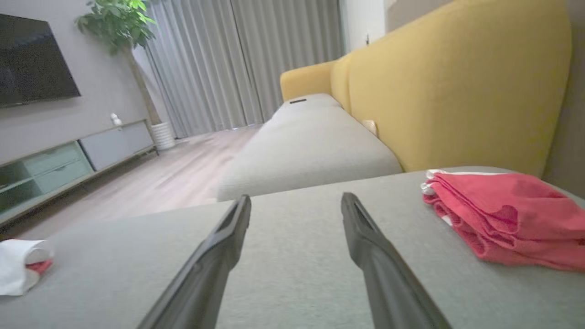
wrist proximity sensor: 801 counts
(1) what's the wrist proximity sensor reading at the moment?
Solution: 801 counts
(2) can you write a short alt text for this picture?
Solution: an open gripper over a grey sofa seat with a yellow backrest in a living room.
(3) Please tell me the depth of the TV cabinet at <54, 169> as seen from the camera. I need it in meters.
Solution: 1.75
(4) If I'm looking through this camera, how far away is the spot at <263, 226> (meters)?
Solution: 0.34
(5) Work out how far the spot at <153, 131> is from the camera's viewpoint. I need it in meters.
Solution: 3.03
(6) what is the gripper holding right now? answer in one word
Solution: nothing
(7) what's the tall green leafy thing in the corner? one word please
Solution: plant
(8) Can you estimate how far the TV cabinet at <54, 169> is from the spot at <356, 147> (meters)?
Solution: 2.39
